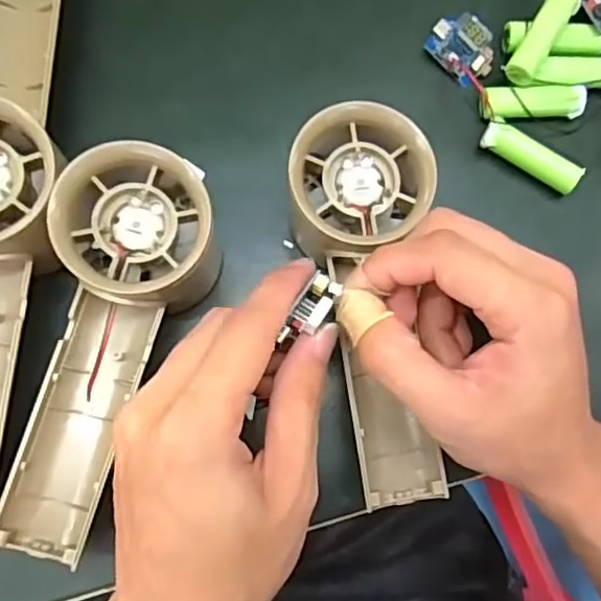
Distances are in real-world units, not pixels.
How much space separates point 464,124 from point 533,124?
35mm

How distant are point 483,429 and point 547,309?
48 millimetres

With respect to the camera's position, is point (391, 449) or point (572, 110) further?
point (572, 110)

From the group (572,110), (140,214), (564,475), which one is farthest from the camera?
(572,110)

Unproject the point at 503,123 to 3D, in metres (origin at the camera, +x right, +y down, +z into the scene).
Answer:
(0.097, -0.082, 0.299)

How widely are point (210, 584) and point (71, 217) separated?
0.141 m

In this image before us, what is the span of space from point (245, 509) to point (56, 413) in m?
0.103

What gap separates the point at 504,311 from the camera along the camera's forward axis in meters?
0.206

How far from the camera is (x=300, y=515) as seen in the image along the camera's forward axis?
211mm

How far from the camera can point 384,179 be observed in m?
0.260

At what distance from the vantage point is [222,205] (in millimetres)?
303

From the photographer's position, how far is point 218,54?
1.054 ft

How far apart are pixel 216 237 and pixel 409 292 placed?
102 millimetres

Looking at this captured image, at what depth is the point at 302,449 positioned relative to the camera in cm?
21.6

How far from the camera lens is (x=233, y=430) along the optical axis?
0.197 m

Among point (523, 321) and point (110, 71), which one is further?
point (110, 71)

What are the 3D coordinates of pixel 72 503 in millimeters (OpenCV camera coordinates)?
(-87, 80, 253)

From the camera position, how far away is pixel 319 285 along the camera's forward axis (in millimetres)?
232

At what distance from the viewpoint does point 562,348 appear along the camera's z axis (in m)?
0.207

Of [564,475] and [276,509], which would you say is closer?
[276,509]

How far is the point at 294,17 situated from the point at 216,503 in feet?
0.789

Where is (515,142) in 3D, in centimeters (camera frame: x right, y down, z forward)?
(10.3, -7.3, 29.8)

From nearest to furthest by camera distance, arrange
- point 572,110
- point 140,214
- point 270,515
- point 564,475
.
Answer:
1. point 270,515
2. point 564,475
3. point 140,214
4. point 572,110
